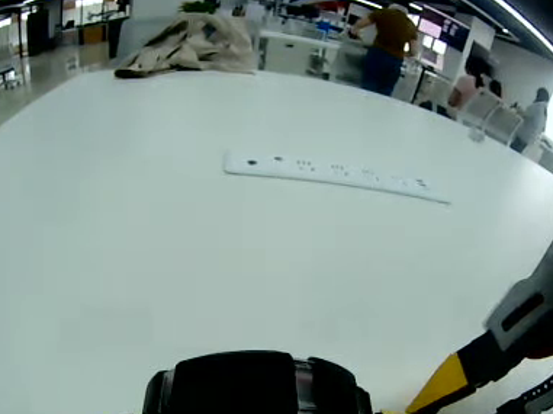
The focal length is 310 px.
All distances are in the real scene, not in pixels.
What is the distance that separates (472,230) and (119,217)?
39.3 centimetres

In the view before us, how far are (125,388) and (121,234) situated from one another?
12.8 centimetres

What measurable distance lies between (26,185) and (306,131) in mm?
386

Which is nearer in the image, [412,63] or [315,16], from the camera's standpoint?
[412,63]

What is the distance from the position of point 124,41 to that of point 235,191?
923 mm

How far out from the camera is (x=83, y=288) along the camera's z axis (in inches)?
6.98

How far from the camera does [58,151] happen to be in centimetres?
32.4

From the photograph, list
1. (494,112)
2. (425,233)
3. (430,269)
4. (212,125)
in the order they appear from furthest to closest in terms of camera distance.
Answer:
(494,112)
(212,125)
(425,233)
(430,269)

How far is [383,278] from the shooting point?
0.235 metres

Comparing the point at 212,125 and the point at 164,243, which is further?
the point at 212,125

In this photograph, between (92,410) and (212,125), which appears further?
(212,125)

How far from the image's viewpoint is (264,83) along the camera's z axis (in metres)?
0.691

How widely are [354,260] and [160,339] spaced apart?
162 millimetres

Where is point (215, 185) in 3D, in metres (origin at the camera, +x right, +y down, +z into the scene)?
(-0.059, -0.022, 0.300)

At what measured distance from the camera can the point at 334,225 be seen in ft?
0.916

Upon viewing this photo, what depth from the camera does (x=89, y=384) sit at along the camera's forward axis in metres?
0.127

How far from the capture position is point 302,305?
199 mm

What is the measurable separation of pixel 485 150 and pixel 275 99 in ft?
2.035

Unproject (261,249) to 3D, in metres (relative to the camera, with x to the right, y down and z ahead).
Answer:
(-0.011, 0.032, 0.237)

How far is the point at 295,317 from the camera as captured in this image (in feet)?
0.625

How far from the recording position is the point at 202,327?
0.173 metres

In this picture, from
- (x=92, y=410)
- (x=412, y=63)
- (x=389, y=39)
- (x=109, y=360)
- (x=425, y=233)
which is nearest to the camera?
(x=92, y=410)

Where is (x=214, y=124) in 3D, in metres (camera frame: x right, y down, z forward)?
(-0.088, -0.121, 0.429)
